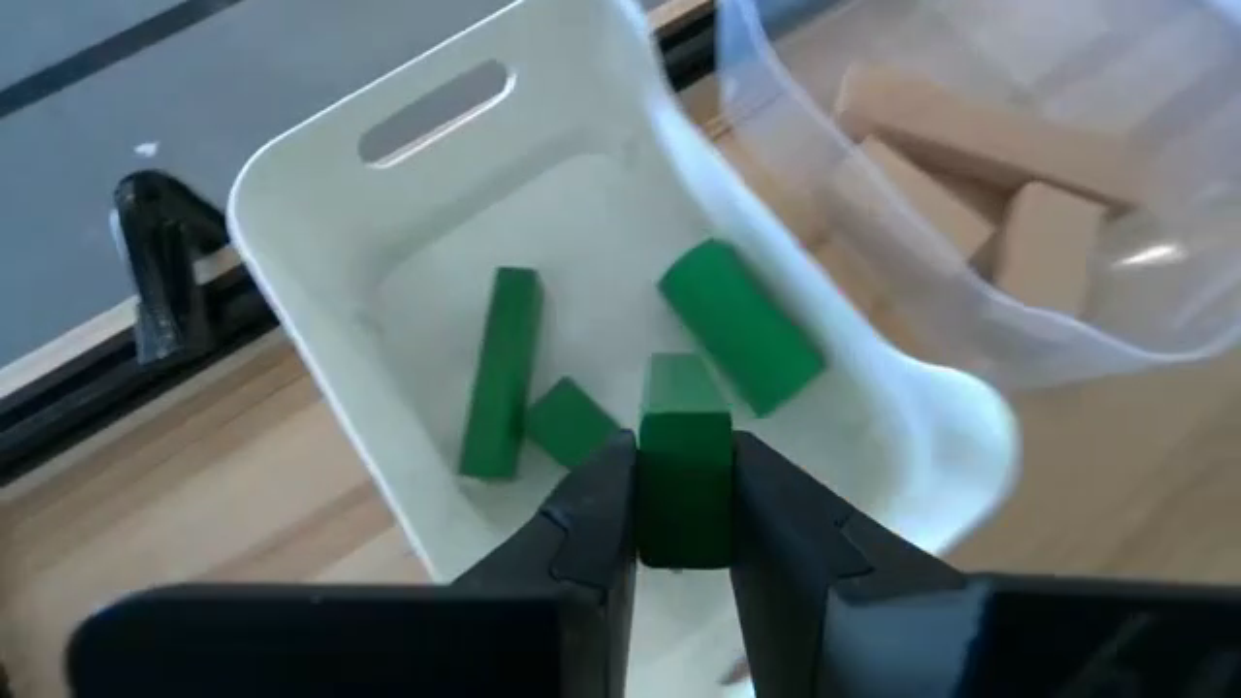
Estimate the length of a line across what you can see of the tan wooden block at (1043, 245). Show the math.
True size ≈ 3.3 cm
Edges: (1002, 235), (1089, 257)
Size in the image = √((1089 - 1002)² + (257 - 235)²) = 90 px
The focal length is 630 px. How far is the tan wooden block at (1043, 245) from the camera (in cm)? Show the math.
Distance from the camera = focal length · true size / size in the image = 630 · 3.3 / 90 = 23.1 cm
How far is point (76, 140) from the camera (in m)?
1.298
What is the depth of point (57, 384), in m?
0.226
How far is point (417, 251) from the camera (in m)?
0.253
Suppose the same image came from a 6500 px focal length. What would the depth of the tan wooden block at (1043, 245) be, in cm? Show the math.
Distance from the camera = focal length · true size / size in the image = 6500 · 3.3 / 90 = 238.3 cm
